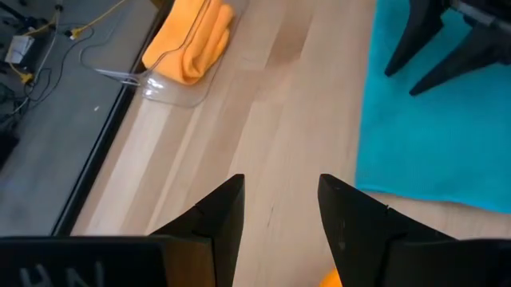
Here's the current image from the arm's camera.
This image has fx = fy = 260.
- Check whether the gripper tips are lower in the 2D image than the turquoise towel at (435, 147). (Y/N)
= Y
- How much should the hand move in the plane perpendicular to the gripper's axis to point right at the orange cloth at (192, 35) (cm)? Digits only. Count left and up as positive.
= (11.2, 8.1)
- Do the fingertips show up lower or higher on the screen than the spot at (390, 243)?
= higher
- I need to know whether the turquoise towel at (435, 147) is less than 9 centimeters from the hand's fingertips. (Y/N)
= N
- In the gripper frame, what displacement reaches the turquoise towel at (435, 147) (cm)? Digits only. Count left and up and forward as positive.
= (-16.8, -3.4, 14.6)
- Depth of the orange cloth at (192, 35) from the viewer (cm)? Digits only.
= 39.7
